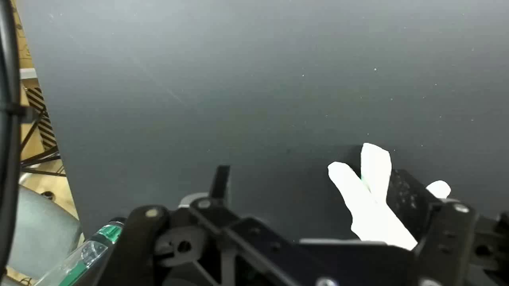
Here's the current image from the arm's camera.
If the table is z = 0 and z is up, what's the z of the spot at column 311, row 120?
0 centimetres

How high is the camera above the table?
54 centimetres

